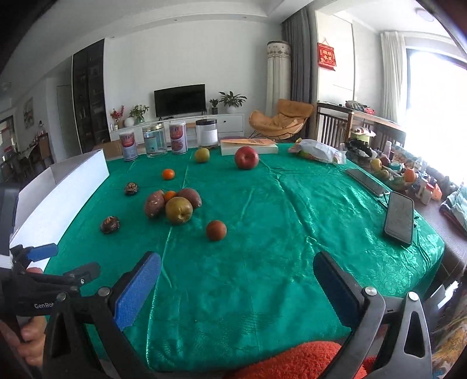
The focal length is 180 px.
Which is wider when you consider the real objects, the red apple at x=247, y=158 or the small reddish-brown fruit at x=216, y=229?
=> The red apple.
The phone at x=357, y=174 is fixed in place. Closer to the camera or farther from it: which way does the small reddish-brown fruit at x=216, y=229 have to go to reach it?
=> Farther.
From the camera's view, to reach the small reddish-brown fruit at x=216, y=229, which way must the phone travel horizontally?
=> Left.
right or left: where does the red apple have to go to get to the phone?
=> Right.
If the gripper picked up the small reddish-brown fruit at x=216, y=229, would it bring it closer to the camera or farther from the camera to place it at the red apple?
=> Farther.
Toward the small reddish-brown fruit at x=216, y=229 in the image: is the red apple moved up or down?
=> Down.
